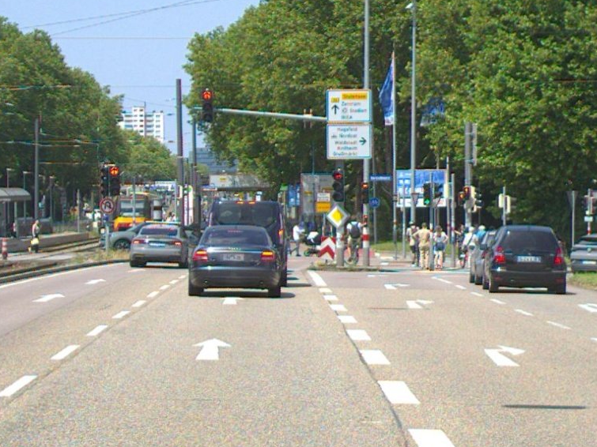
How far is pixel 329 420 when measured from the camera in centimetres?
2067

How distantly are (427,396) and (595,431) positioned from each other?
148 inches

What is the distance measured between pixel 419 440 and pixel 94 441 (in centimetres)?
228

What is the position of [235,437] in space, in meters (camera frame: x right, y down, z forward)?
(-0.44, 1.49, 18.99)

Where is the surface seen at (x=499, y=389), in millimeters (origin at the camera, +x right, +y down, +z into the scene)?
(1816, 1496, 24494)

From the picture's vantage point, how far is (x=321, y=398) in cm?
2301

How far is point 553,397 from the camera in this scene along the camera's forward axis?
2397 cm

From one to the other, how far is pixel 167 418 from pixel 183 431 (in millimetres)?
1360

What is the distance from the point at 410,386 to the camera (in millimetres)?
24677

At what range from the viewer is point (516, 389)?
80.5 feet

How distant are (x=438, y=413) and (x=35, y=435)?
418cm

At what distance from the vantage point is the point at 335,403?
2248 cm

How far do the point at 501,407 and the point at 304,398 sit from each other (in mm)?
1710

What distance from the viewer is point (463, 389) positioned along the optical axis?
24.4 metres

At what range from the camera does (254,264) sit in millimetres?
53129

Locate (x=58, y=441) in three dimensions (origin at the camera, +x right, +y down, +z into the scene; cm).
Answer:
(-162, 147, 1827)

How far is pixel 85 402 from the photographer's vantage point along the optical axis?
2224 centimetres

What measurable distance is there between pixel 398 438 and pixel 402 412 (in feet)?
8.14
